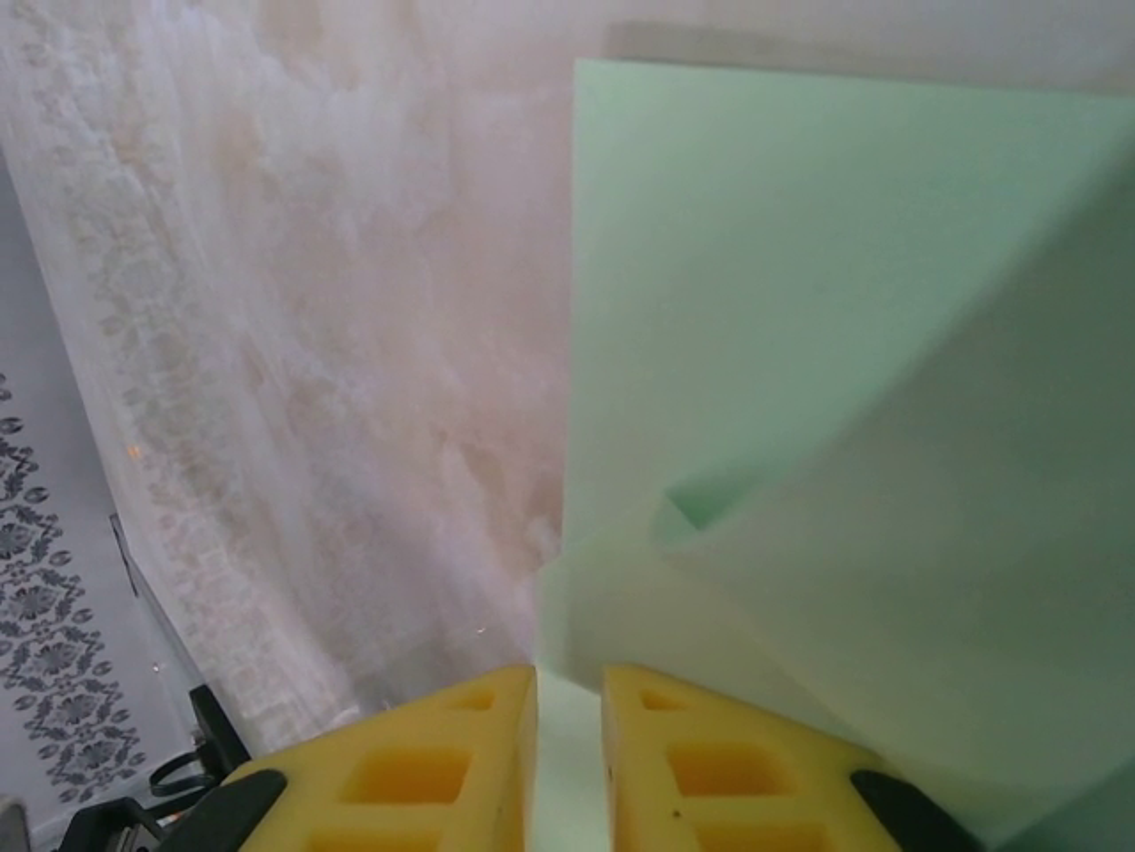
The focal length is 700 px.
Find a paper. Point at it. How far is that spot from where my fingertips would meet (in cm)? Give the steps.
Where the fingertips would meet: pixel (572, 697), depth ≈ 9.3 cm
Paper: pixel (841, 501), depth ≈ 6.1 cm
Ahead = object depth - fingertip depth = 6.1 - 9.3 = -3.2 cm
Right of the fingertips ≈ 2.3 cm
Down from the fingertips ≈ -2.9 cm
Distance = √(ahead² + right² + down²) = √((-3.2)² + 2.3² + (-2.9)²) = 4.9 cm
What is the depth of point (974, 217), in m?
0.047
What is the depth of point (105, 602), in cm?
56.7
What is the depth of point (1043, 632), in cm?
5.2
